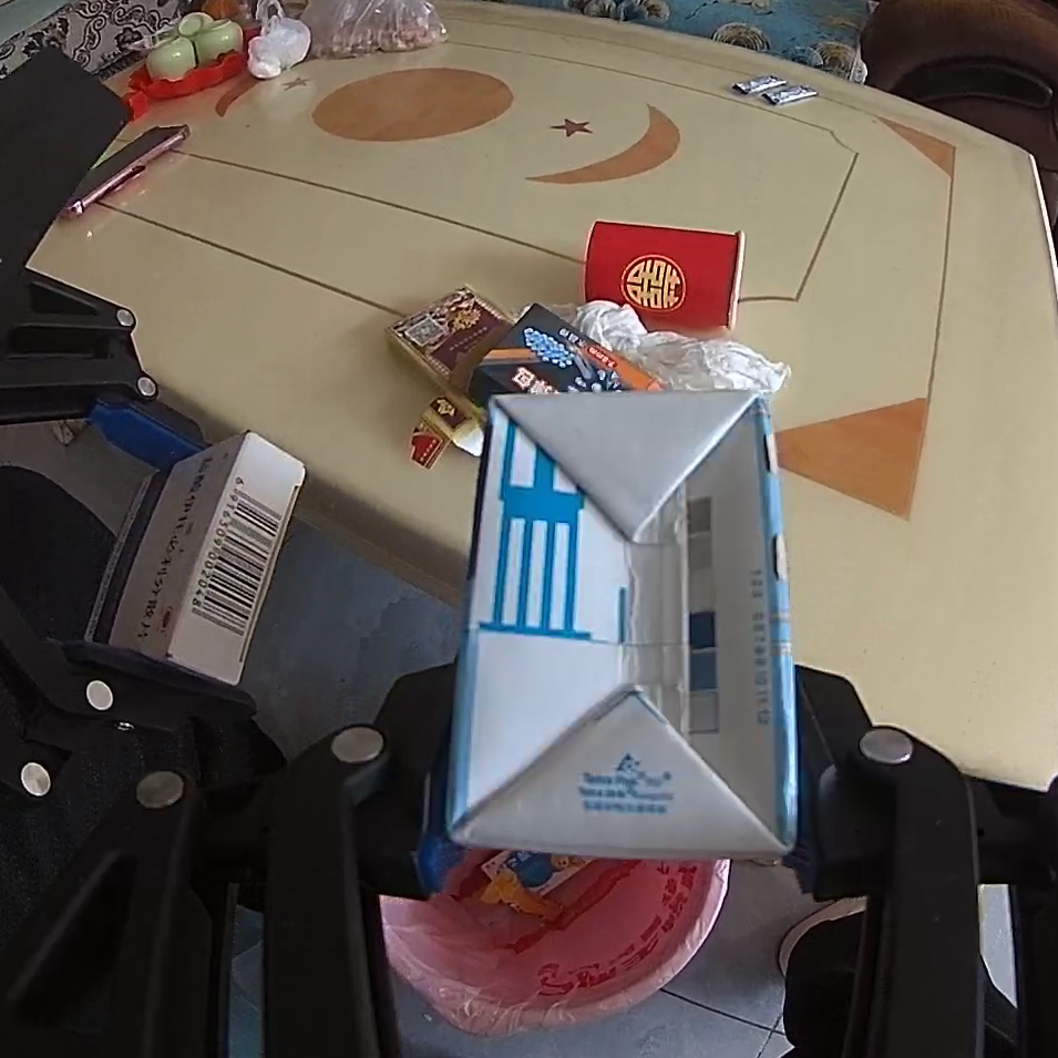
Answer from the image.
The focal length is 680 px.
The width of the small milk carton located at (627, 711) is 4.0 cm.
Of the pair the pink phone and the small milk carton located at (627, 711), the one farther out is the pink phone.
